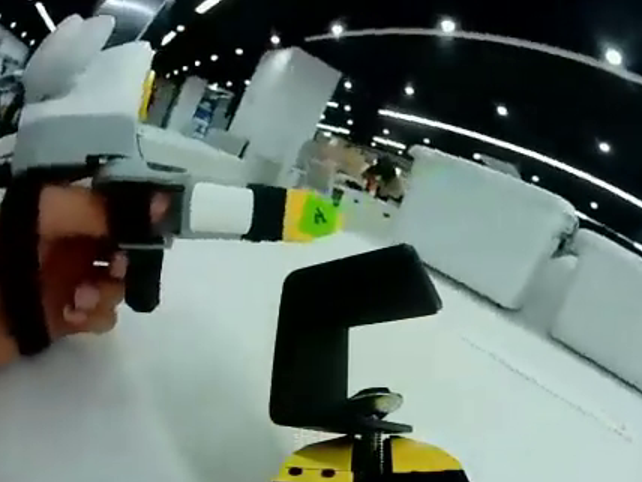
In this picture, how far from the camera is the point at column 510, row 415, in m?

0.208 meters

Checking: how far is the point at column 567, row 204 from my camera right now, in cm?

49.0 centimeters

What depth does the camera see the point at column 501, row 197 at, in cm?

58.5 centimeters

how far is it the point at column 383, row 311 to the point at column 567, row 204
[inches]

23.7 inches

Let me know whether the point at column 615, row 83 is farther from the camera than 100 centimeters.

yes

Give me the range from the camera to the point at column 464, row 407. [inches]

8.2 inches

